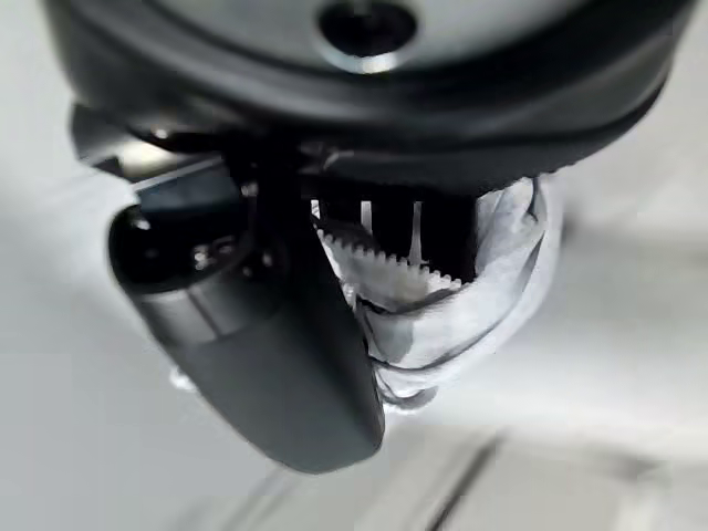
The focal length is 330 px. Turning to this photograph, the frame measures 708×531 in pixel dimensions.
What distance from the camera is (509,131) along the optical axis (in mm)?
60

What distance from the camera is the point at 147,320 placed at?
0.211 ft

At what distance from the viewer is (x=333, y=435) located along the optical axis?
92 millimetres

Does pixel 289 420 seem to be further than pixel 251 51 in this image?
Yes

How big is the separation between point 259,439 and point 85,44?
3.48 inches

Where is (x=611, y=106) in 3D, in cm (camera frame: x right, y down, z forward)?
(5.2, -3.4, 6.7)

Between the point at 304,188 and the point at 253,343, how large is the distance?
0.035 m

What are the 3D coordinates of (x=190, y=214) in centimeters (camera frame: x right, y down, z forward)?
(-3.1, -1.2, 6.3)

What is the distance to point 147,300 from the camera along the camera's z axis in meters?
0.061

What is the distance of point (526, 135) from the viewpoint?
0.202 ft

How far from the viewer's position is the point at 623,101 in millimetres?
69

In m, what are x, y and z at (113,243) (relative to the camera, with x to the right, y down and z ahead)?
(-0.046, -0.006, 0.064)

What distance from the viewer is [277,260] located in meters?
0.066

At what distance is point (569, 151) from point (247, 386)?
8.5 centimetres

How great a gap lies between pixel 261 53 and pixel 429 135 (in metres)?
0.030

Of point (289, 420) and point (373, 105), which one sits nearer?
point (373, 105)

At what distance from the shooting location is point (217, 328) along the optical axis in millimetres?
64

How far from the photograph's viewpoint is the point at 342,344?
83mm

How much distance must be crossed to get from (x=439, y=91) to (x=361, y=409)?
3.11 inches

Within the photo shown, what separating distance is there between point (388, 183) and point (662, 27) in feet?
0.197
